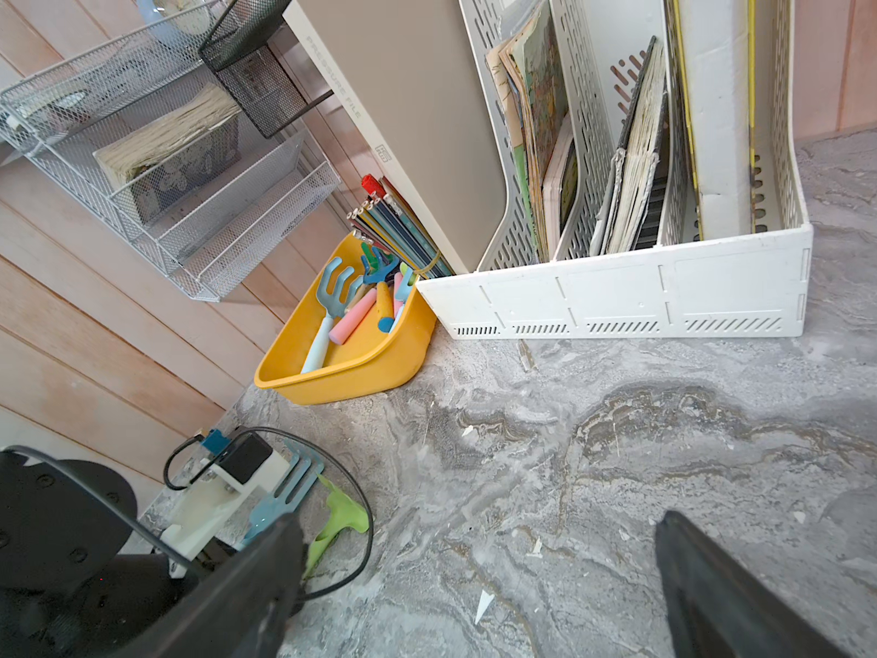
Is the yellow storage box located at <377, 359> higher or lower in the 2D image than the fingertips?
higher
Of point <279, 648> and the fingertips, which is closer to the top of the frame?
the fingertips
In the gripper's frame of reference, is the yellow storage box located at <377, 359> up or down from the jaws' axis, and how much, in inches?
down 4.9 inches
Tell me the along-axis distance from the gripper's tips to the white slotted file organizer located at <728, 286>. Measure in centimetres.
approx. 18.6 centimetres
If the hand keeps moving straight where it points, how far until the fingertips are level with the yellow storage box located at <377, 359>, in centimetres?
approx. 28.1 centimetres
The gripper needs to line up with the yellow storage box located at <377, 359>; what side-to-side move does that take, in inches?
left 4.6 inches
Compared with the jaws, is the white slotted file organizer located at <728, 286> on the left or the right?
right
